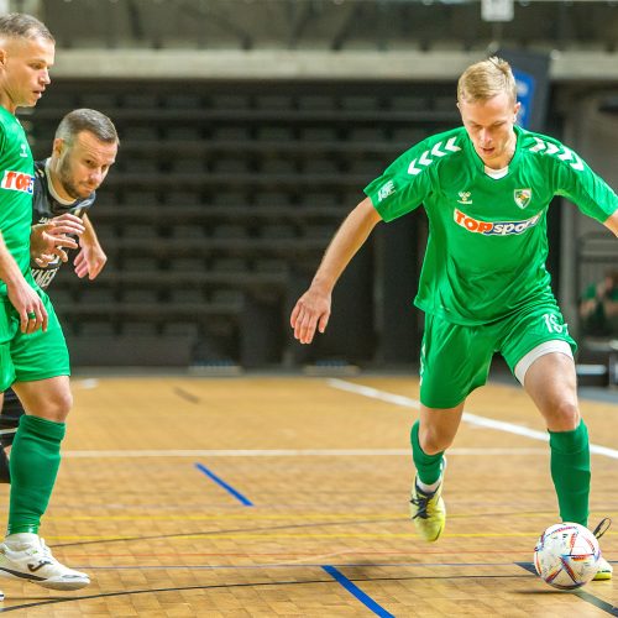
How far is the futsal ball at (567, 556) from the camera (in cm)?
734.0
